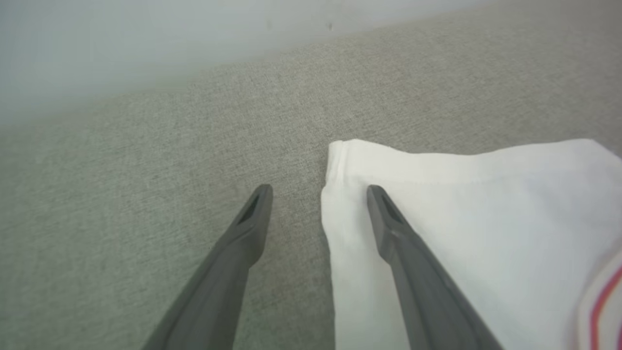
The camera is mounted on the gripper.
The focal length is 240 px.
What's the distance to pixel <523, 128> from the camera position? Tell me briefly.
Answer:
Pixel <523, 128> has a depth from the camera of 14.6 centimetres.
camera to pixel <176, 134> distance pls
Answer in a sentence.
Answer:
Relative to the camera, pixel <176, 134> sits at a depth of 13.1 centimetres.
I want to know how far pixel <97, 159> is from the camera. Tell me briefly.
Answer:
The camera's distance to pixel <97, 159> comes out to 12.1 centimetres.
In this picture, how far from the camera is pixel <202, 175>? Tell me briefly.
Answer:
The camera's distance to pixel <202, 175> comes out to 11.7 centimetres.
Is pixel <82, 173> further back in the scene than pixel <536, 119>? (yes/no)
Answer:
no
So how far away from us is pixel <227, 81> in this picture? Answer in a sentence.
Answer:
From where the picture was taken, pixel <227, 81> is about 15.2 centimetres away.
